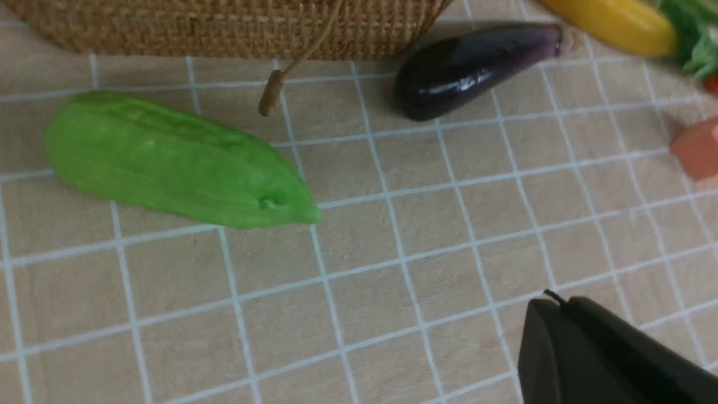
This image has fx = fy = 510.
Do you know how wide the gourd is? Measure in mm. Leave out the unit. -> 48
